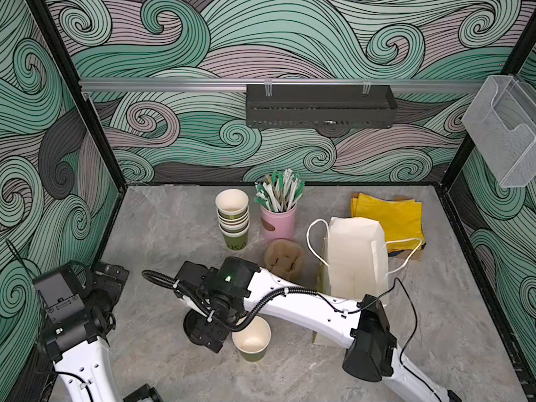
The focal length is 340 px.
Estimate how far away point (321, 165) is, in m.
1.223
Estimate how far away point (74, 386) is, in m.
0.447
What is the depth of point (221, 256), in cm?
104.4
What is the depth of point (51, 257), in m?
0.887
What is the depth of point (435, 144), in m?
1.156
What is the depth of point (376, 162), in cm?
122.0
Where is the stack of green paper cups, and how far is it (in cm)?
(232, 205), 96.8 cm
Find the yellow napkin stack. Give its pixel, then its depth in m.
(402, 221), 1.066 m
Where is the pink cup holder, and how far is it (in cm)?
(274, 225), 99.5 cm
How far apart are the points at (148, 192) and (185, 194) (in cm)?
13.5
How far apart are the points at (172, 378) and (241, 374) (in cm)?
16.4
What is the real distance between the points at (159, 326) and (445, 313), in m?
0.767
